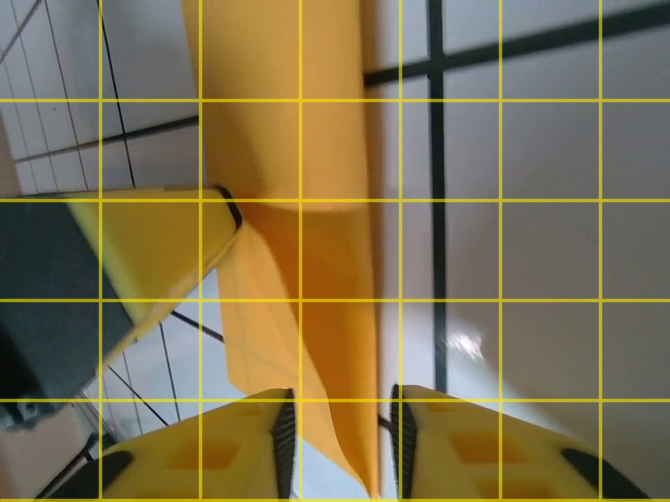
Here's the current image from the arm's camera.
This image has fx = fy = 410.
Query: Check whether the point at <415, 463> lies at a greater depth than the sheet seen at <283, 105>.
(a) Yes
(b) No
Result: (b)
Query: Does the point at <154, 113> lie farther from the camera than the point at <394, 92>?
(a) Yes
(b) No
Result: (a)
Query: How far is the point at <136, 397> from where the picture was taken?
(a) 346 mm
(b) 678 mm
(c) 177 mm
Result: (a)
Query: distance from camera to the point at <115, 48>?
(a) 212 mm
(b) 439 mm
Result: (a)
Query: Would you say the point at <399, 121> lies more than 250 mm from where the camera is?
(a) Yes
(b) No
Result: (b)
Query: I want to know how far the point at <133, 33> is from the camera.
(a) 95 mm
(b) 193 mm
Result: (b)
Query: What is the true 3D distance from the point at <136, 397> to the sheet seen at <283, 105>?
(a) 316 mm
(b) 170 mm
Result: (a)
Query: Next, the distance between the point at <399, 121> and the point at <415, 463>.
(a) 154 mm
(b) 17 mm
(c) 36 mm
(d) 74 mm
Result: (d)
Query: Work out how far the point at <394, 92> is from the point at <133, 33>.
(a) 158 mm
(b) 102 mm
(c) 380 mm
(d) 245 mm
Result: (a)
